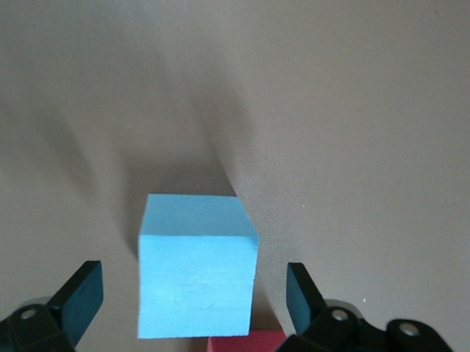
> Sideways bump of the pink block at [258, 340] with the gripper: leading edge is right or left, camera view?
Right.
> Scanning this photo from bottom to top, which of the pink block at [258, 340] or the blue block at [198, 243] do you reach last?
The blue block.
